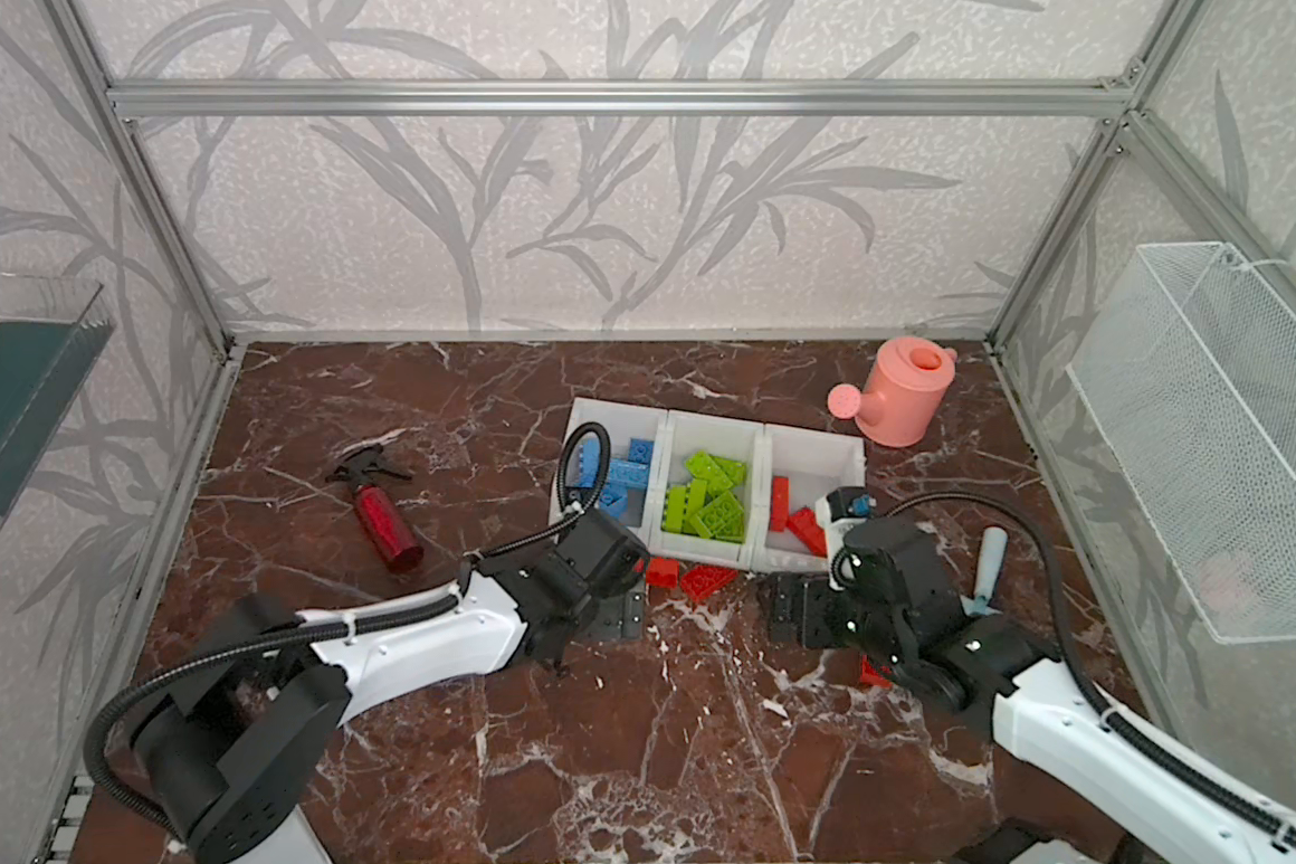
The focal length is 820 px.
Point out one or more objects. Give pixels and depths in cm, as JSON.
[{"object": "green lego near bottle", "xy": [676, 497], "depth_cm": 101.7}, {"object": "red lego by bin", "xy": [699, 584], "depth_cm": 95.3}, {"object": "green lego", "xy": [703, 465], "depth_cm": 105.8}, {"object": "green lego", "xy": [724, 518], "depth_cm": 98.2}, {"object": "green lego", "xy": [697, 522], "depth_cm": 96.8}, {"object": "red lego", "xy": [780, 496], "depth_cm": 101.4}]
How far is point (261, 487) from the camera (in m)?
1.069
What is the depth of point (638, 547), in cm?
71.0
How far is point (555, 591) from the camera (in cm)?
69.6
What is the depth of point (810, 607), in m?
0.745
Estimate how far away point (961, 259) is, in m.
1.181
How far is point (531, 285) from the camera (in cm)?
120.5
